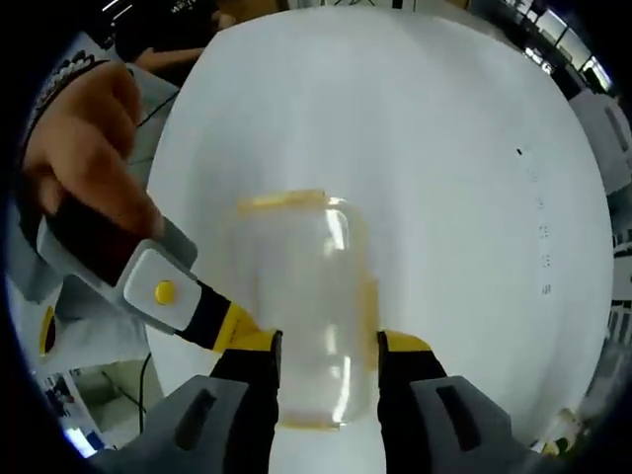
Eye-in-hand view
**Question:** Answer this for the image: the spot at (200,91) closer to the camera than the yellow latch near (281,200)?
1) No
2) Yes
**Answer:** 1

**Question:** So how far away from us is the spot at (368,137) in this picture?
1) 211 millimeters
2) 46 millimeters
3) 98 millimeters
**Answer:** 1

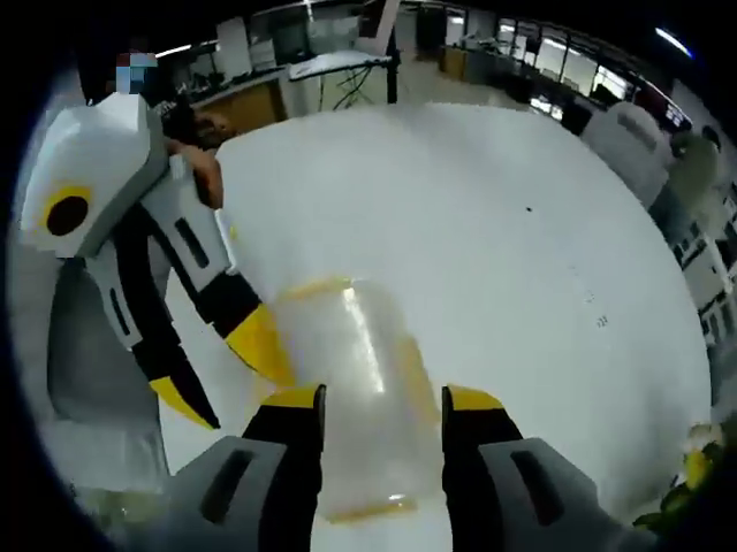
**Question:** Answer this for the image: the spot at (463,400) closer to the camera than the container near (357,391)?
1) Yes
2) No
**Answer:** 1

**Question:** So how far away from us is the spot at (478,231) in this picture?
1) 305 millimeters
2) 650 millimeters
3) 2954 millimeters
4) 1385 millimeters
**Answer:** 1

